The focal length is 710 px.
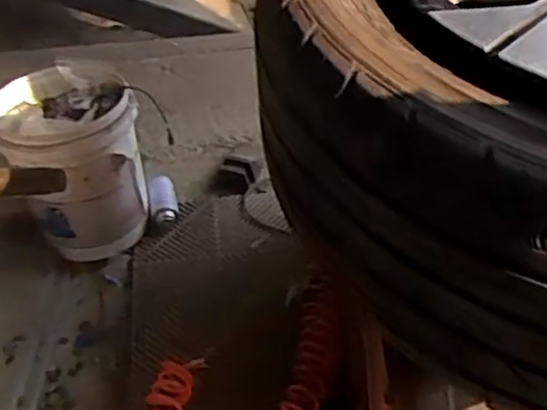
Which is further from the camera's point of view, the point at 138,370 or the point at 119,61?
the point at 119,61

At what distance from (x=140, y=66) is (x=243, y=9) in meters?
0.586

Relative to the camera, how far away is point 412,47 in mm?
503

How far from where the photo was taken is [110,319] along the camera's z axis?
152.1 centimetres

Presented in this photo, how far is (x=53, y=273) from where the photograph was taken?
159.0 cm

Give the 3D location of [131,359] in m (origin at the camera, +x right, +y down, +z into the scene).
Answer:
(-0.290, 0.317, 1.454)

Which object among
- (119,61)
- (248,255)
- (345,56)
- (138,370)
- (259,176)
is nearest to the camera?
(345,56)

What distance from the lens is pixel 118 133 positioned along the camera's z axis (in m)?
1.479

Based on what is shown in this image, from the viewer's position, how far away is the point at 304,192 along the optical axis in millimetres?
576

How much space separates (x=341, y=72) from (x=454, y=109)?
0.084 meters

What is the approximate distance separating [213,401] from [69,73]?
2.611 ft

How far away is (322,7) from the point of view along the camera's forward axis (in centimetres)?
52.9

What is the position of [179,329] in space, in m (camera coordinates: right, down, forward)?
(-0.197, 0.261, 1.489)

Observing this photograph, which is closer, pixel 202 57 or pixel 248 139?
pixel 248 139

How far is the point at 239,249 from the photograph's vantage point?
5.244ft

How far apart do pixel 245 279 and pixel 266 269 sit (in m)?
0.050

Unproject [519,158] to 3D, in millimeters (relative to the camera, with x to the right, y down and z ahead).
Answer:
(142, -27, 413)

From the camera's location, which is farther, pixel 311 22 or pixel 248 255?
pixel 248 255

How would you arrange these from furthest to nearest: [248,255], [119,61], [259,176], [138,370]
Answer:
[119,61], [259,176], [248,255], [138,370]

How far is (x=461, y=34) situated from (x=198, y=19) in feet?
6.959

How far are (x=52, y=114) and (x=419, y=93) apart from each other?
1216 mm

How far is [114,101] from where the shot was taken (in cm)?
153.1

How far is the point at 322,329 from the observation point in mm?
1336
